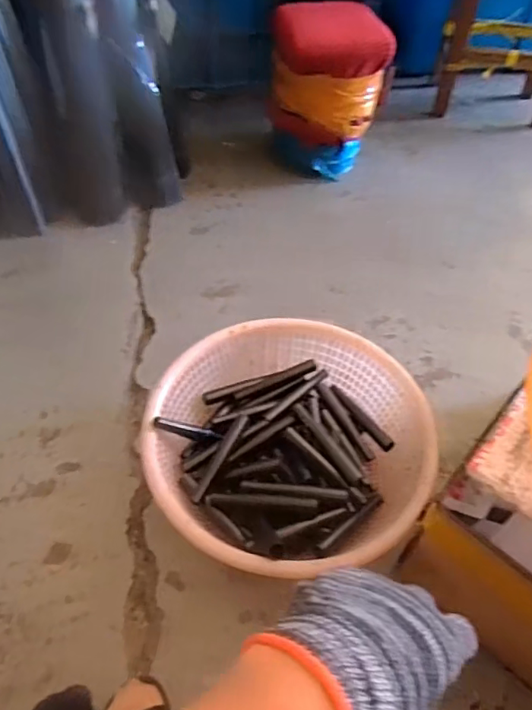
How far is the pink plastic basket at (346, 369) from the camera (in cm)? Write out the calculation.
Edges: (139, 452), (439, 452)
Actual span ≈ 44.8 cm
Span in pixels = 439 - 139 = 300 px
Focal length ≈ 550 px
Distance = focal length · actual span / span in pixels = 550 · 44.8 / 300 = 82.1 cm
